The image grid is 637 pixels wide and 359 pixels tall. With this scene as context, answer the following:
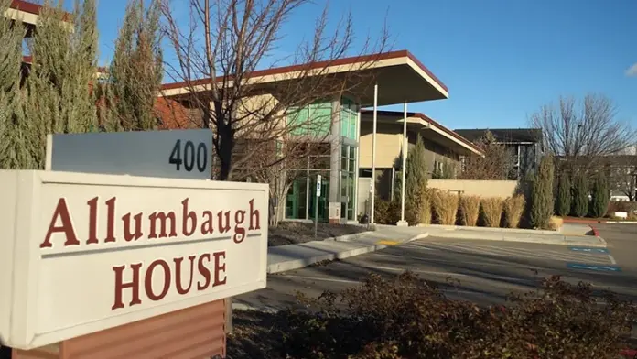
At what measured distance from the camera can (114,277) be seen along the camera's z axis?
2.62 m

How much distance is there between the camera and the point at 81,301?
2.48 meters

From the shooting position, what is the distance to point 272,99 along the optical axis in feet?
21.7

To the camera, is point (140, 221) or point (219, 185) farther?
point (219, 185)

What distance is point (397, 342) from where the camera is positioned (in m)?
3.88

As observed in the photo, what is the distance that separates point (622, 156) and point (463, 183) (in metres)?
30.8

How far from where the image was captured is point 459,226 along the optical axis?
29.9m

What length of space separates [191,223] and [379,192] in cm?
3187

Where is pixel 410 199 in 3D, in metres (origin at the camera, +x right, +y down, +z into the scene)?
(4.90, 1.05, 31.00)

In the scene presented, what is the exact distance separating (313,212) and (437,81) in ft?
27.2

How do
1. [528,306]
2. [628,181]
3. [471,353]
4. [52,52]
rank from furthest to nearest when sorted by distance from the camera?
[628,181]
[52,52]
[528,306]
[471,353]

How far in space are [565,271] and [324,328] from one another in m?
11.7

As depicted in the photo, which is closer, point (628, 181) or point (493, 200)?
point (493, 200)

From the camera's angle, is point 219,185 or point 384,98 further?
point 384,98

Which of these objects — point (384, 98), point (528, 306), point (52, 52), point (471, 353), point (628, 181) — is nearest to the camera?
point (471, 353)

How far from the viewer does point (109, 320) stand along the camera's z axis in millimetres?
2605

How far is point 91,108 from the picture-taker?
897cm

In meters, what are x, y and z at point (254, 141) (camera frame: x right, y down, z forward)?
(-0.69, -0.41, 6.30)

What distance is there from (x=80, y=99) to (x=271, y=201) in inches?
515

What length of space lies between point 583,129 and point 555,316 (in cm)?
5231

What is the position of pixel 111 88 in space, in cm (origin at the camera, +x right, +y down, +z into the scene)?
(-323, -142, 906)

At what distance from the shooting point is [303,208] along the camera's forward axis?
89.1ft

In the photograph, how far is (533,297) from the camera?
5.61 m
